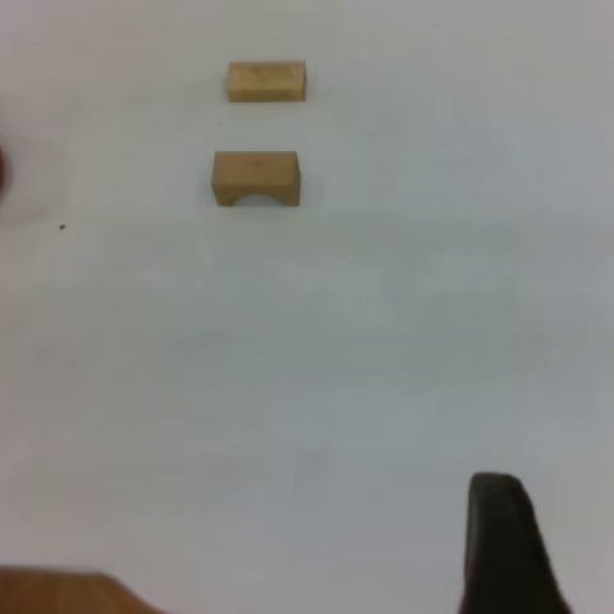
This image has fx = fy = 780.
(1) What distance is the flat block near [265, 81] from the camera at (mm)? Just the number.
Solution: 616
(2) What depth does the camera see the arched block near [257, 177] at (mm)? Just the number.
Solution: 554
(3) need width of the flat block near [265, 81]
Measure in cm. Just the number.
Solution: 3.3
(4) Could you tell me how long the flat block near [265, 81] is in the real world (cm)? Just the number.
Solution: 6.3
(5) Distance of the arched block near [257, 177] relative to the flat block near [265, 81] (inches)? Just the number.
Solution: 4.2
